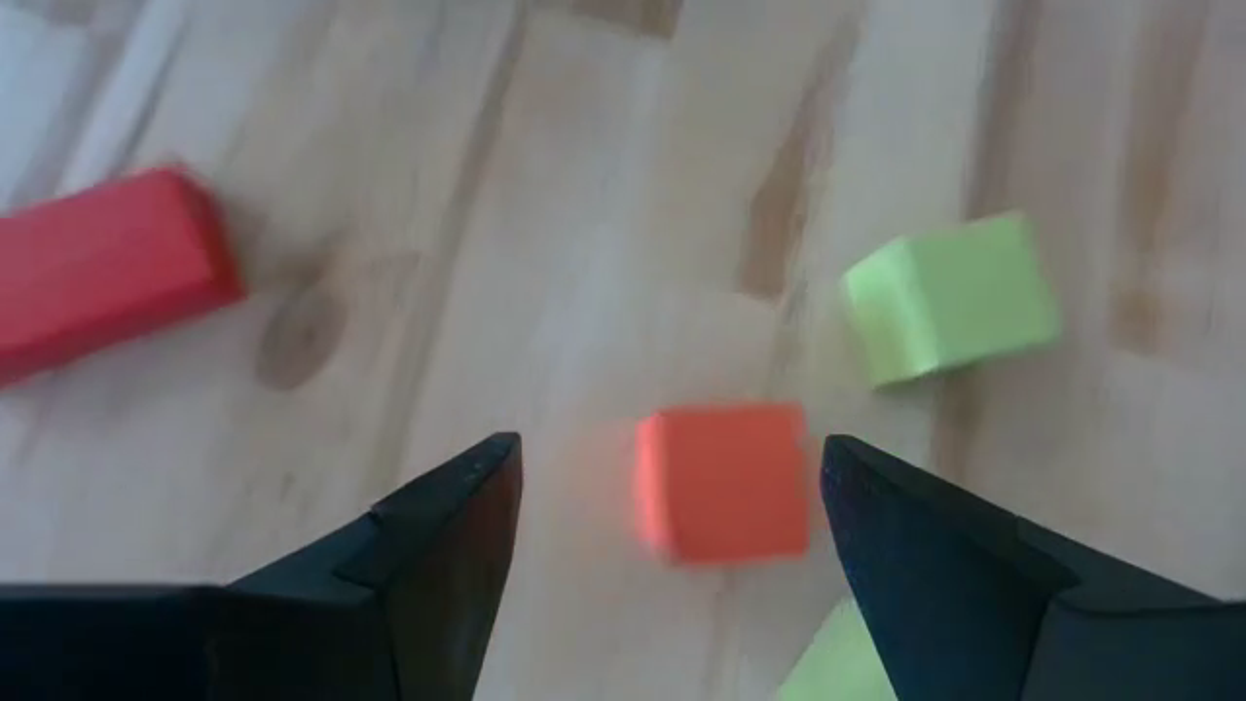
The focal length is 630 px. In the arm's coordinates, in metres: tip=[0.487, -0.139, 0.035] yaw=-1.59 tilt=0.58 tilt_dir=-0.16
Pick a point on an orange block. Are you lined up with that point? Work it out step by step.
Orange block: at (721, 456)
Going straight down, the gripper lands at: (674, 469)
Offset right in the picture: about 0.009 m
Offset up in the picture: about 0.002 m
Picture right, in the arm's axes = (cos(yaw), sin(yaw)) = (cos(-1.59), sin(-1.59)) = (-0.019, -1.000)
Picture up, in the arm's axes = (-sin(yaw), cos(yaw)) = (1.000, -0.019)
Move = offset right * picture right + offset up * picture up = 0.009 * (-0.019, -1.000) + 0.002 * (1.000, -0.019) = (0.002, -0.009) m
Target = tip + move = (0.487, -0.139) + (0.002, -0.009) = (0.489, -0.148) m
Distance to move = sqrt(0.002^2 + (-0.009)^2) = 0.009 m
Lined up (within 0.02 m)? 0.009 < 0.02, so yes
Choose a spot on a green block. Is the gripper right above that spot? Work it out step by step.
Green block: at (949, 298)
Going straight down, the gripper lands at: (674, 469)
Offset right in the picture: about 0.061 m
Offset up in the picture: about 0.036 m
Picture right, in the arm's axes = (cos(yaw), sin(yaw)) = (cos(-1.59), sin(-1.59)) = (-0.019, -1.000)
Picture up, in the arm's axes = (-sin(yaw), cos(yaw)) = (1.000, -0.019)
Move = offset right * picture right + offset up * picture up = 0.061 * (-0.019, -1.000) + 0.036 * (1.000, -0.019) = (0.035, -0.062) m
Target = tip + move = (0.487, -0.139) + (0.035, -0.062) = (0.522, -0.201) m
Distance to move = sqrt(0.035^2 + (-0.062)^2) = 0.071 m
Lined up (within 0.02 m)? 0.071 >= 0.02, so no
